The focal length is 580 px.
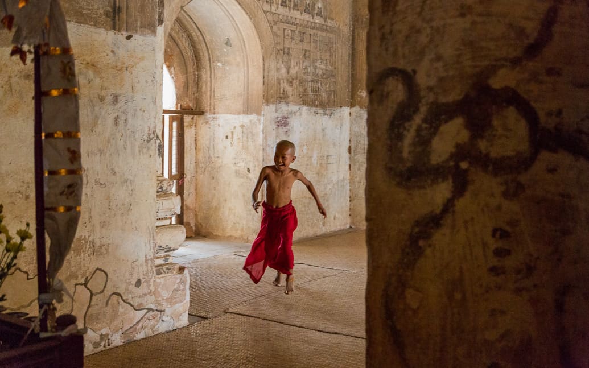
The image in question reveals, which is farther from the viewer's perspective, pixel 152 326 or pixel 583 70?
pixel 152 326

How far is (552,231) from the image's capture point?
1.51 m

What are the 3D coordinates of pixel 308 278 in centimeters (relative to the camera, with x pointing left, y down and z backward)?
(-14, 101, -620)

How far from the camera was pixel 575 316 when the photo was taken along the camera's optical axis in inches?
61.8

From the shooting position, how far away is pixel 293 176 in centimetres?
599

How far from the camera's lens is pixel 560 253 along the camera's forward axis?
1.52 m

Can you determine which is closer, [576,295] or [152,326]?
[576,295]

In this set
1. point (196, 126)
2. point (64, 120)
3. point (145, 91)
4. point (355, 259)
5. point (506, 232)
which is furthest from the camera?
point (196, 126)

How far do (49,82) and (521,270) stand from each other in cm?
176

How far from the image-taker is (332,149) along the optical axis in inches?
356

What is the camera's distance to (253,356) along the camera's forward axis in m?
3.92

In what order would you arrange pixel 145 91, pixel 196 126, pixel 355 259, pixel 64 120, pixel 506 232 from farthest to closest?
1. pixel 196 126
2. pixel 355 259
3. pixel 145 91
4. pixel 64 120
5. pixel 506 232

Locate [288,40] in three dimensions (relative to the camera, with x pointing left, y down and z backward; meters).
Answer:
(0.09, -2.01, -8.20)

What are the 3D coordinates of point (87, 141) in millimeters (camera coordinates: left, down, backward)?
(1343, -277, -3791)

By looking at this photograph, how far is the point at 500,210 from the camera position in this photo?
1.50 metres

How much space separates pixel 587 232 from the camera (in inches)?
61.6

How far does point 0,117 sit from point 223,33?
16.4 ft

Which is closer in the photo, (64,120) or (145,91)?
(64,120)

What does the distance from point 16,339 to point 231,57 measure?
6445mm

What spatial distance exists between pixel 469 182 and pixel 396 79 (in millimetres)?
366

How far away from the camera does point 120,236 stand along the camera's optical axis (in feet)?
13.1

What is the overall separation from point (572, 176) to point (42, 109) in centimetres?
181

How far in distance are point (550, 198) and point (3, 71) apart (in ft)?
10.0
